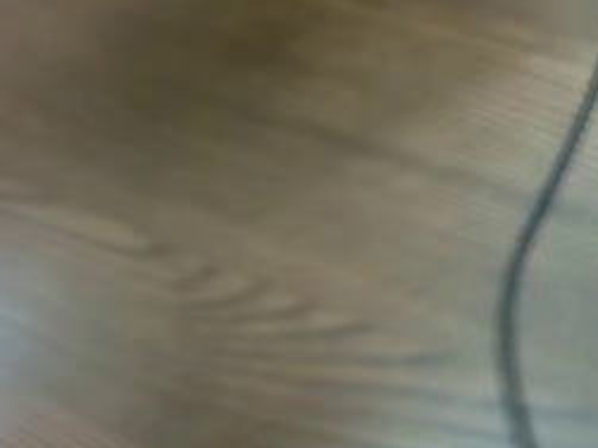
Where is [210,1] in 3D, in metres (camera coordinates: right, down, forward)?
(-0.047, -0.124, 0.445)

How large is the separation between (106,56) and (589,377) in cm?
32.8

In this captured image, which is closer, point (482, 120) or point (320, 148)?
point (482, 120)

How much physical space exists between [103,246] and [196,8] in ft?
0.490

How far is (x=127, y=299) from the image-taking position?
475 millimetres

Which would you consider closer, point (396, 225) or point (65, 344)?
point (396, 225)

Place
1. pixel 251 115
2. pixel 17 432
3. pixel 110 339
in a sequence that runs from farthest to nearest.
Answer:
1. pixel 17 432
2. pixel 110 339
3. pixel 251 115

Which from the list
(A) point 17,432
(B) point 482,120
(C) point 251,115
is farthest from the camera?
(A) point 17,432

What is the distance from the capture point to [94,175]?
485 mm

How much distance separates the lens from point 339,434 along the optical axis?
412mm

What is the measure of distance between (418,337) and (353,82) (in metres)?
0.136

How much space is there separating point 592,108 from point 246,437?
25.6cm

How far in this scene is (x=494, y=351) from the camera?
371mm

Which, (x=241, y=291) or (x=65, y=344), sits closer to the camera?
(x=241, y=291)

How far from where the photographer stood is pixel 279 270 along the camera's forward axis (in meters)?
0.427

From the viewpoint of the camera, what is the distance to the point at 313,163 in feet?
1.367

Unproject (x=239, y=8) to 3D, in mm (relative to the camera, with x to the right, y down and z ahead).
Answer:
(-30, -118, 437)

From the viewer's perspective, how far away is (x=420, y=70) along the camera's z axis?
38.8 cm

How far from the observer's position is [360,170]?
40.4 centimetres

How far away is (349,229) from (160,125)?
0.431 ft

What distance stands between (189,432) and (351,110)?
205 mm

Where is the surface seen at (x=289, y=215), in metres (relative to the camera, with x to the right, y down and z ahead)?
(-0.003, -0.004, 0.424)

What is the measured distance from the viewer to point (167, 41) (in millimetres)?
459
